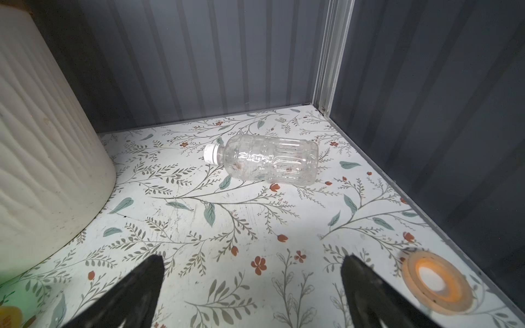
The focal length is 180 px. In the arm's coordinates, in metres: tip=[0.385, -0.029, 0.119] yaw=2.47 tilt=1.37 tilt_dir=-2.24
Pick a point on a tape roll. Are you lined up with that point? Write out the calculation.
Tape roll: at (451, 301)
Spot straight below the gripper: (255, 325)
Gap right in the image: about 0.175 m
Gap up in the image: about 0.011 m
Image right, in the arm's axes = (cos(yaw), sin(yaw)) = (cos(2.47), sin(2.47)) = (-0.783, 0.622)
Image up, in the arm's axes = (-sin(yaw), cos(yaw)) = (-0.622, -0.783)
Move = gap right * image right + gap up * image up = 0.175 * (-0.783, 0.622) + 0.011 * (-0.622, -0.783) = (-0.144, 0.100) m
New position = tip + move = (0.385, -0.029) + (-0.144, 0.100) = (0.241, 0.071) m
Distance to move = sqrt((-0.144)^2 + 0.100^2) = 0.175 m
Lined up (within 0.02 m)? 0.175 >= 0.02, so no
